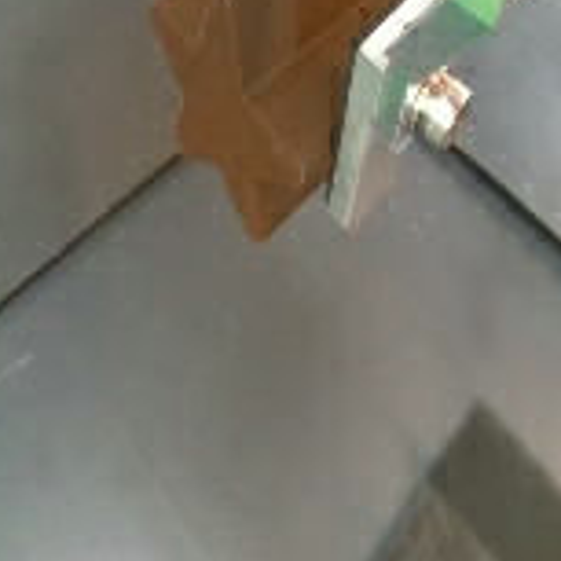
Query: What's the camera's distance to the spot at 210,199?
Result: 36 cm
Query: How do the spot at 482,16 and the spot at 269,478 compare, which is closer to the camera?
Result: the spot at 482,16
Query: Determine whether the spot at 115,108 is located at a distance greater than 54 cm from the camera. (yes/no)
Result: no
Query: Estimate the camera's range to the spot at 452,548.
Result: 29 cm
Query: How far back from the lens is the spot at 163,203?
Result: 36 cm
